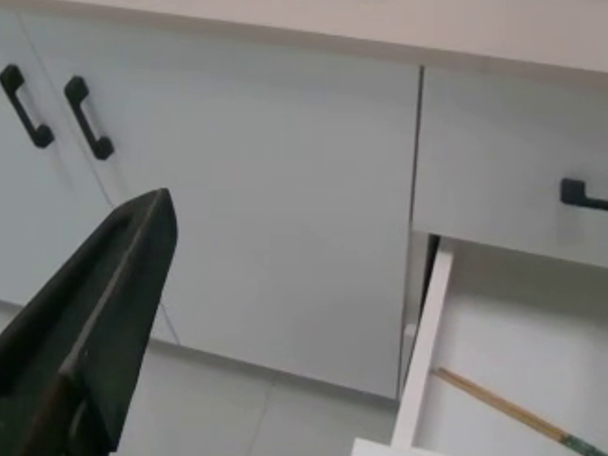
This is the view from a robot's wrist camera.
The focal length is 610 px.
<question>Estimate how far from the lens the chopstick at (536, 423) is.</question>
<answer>about 693 millimetres</answer>
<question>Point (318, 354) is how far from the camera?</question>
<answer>about 928 millimetres</answer>
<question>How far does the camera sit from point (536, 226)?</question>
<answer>about 591 millimetres</answer>
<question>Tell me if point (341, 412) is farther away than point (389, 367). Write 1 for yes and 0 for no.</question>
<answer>1</answer>
